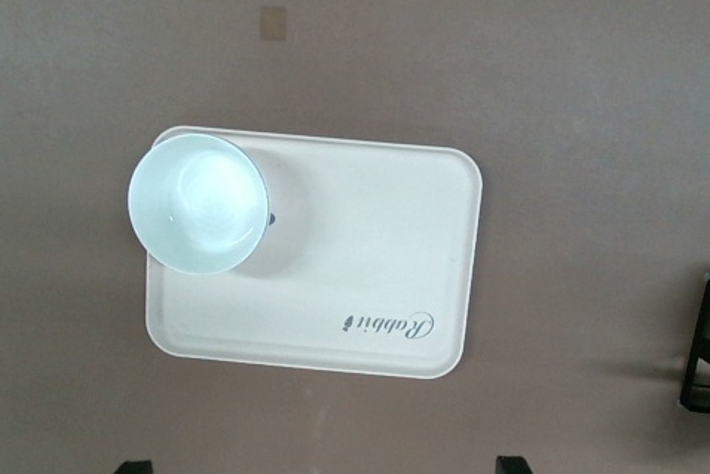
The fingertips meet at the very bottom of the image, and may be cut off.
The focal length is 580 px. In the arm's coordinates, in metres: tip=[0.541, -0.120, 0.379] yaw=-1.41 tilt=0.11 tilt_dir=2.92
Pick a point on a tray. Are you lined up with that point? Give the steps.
Tray: pixel (375, 262)
Going straight down, the gripper lands at: (370, 240)
Offset right in the image ~ 0.005 m
Offset up in the image ~ -0.021 m
Image right, in the arm's axes = (cos(yaw), sin(yaw)) = (cos(-1.41), sin(-1.41)) = (0.160, -0.987)
Image up, in the arm's axes = (-sin(yaw), cos(yaw)) = (0.987, 0.160)
Move = offset right * image right + offset up * image up = 0.005 * (0.160, -0.987) + (-0.021) * (0.987, 0.160) = (-0.020, -0.008) m
Goal = tip + move = (0.541, -0.120) + (-0.020, -0.008) = (0.521, -0.128) m
Length of the move = sqrt((-0.020)**2 + (-0.008)**2) = 0.022 m
Lined up (within 0.02 m)? 0.022 >= 0.02, so no
